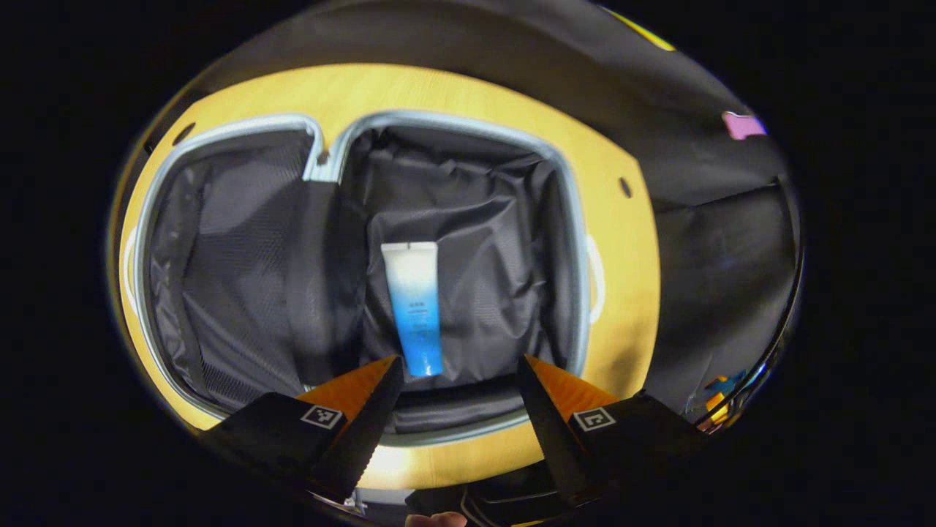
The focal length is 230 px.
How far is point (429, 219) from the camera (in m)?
0.215
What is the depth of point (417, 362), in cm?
18.4
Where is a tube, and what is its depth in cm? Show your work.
Location: (411, 257)
Opposite edges: (393, 310), (438, 308)
Apparent span = √((438 - 393)² + (310 - 308)²) = 45 px
Real span ≈ 3.9 cm
Distance = focal length × real span / apparent span = 230 × 3.9 / 45 = 19.9 cm
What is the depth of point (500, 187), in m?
0.243
